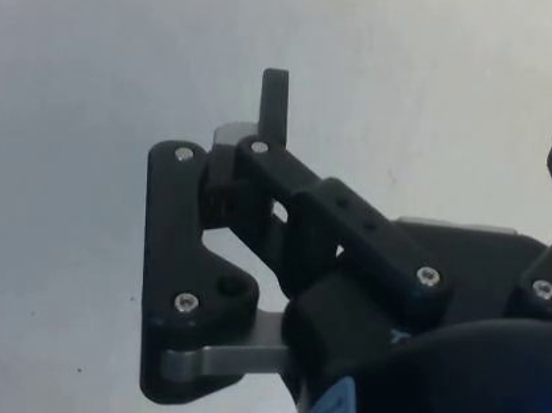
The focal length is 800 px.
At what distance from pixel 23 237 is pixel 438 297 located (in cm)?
42.5

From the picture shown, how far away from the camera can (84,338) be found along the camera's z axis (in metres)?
0.575

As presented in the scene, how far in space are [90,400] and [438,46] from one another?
375 mm

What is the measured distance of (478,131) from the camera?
45.1cm

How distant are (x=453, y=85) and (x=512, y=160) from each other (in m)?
0.063

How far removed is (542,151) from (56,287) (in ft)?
1.063

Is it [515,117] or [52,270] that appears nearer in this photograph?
[515,117]

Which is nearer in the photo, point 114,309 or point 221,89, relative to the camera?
point 221,89

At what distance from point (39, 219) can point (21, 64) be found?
4.22 inches

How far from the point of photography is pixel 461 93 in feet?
1.434

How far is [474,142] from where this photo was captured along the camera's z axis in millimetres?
455

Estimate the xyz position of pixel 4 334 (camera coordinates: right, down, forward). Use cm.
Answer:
(-18.9, 8.9, 57.8)

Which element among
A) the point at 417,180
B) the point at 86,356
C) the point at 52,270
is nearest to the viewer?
the point at 417,180

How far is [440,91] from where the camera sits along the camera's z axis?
1.436 feet

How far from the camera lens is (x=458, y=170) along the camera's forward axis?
0.468m

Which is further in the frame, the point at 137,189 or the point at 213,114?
the point at 137,189

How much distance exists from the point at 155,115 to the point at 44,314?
0.608 feet

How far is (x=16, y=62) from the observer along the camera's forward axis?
44.7 centimetres

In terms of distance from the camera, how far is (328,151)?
46.6 centimetres

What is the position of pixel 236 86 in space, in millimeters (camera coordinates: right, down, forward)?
(-22, -66, 445)

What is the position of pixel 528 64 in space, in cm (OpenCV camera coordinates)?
(13.5, -7.6, 42.4)

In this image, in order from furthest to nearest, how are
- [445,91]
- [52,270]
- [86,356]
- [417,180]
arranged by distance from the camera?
[86,356] > [52,270] > [417,180] > [445,91]

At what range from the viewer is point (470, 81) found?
43.2cm
